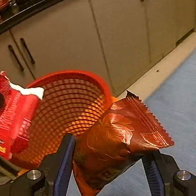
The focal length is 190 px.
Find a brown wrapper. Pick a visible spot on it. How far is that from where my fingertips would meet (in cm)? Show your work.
Where the fingertips would meet: pixel (107, 140), depth ≈ 12.9 cm
Brown wrapper: pixel (116, 141), depth ≈ 9.2 cm
Ahead = object depth − fingertip depth = 9.2 − 12.9 = -3.7 cm
Right of the fingertips ≈ 0.4 cm
Down from the fingertips ≈ -1.0 cm
Total distance = √(ahead² + right² + down²) = √((-3.7)² + 0.4² + (-1.0)²) = 3.9 cm
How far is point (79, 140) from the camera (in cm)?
10.9
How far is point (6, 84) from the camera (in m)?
0.201
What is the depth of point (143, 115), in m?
0.106
